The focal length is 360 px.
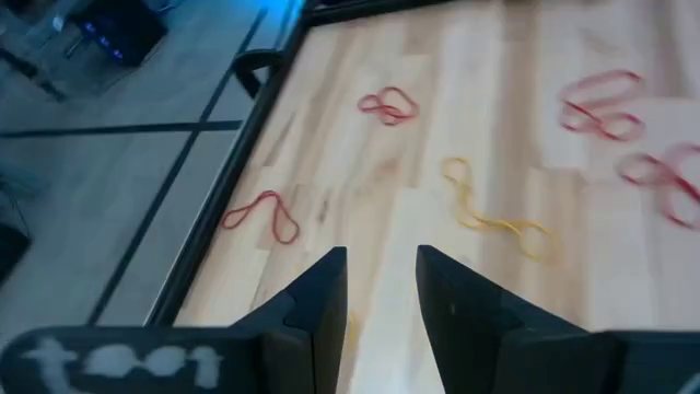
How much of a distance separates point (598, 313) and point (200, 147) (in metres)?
2.151

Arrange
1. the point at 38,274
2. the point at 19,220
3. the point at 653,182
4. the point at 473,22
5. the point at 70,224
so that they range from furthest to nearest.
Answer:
1. the point at 19,220
2. the point at 70,224
3. the point at 38,274
4. the point at 473,22
5. the point at 653,182

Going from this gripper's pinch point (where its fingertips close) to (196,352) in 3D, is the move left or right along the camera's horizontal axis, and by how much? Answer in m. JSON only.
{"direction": "left", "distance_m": 0.026}

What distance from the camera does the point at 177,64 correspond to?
2777mm

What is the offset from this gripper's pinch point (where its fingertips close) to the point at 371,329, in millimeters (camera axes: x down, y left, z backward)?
(99, -7, -214)

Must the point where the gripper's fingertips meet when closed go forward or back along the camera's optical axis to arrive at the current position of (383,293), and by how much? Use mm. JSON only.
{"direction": "forward", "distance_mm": 227}

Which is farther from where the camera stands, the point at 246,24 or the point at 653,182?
the point at 246,24

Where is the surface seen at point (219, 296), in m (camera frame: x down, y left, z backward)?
(0.109, 0.152, -0.403)

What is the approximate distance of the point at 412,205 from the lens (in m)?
0.373

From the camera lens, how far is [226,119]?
7.002 feet

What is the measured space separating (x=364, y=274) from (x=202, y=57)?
2839mm

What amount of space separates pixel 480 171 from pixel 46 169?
3.383 metres

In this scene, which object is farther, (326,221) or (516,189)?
(326,221)

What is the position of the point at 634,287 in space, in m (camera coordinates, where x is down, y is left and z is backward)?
(0.066, -0.216, -0.267)

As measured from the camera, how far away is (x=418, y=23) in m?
0.524

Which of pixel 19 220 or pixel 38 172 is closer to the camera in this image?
pixel 19 220

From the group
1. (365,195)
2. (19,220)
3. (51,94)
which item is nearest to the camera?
(365,195)

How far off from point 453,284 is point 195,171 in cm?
211.4

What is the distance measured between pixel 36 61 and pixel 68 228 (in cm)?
174.1

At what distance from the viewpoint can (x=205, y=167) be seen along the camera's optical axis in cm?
196.9

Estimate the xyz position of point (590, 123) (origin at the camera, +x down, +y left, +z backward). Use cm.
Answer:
(-7.7, -23.6, -34.8)

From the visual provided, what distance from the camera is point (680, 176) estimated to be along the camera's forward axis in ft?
0.965

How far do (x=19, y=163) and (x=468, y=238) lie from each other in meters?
3.835

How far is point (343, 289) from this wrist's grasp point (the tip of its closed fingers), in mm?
23

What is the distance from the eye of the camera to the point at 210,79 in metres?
2.461

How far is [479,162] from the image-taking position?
0.370m

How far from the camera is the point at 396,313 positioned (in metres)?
0.323
